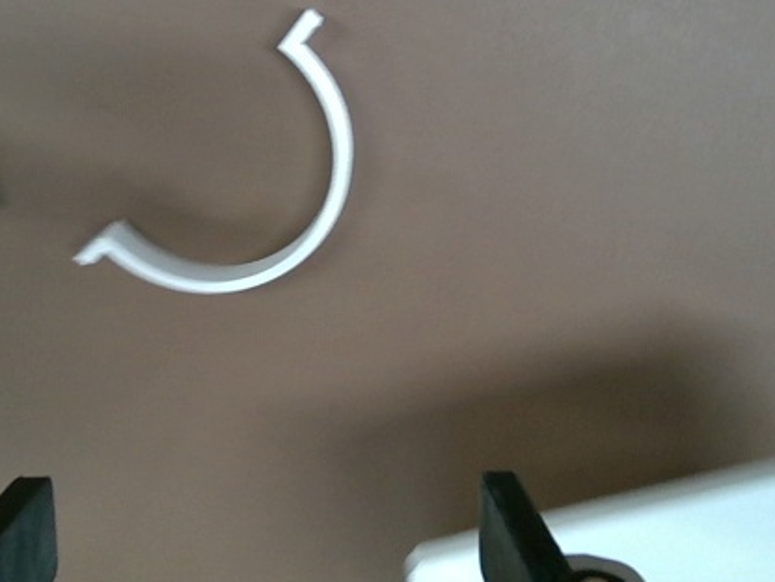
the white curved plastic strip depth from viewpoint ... 42.5 centimetres.
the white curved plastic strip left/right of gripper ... Left.
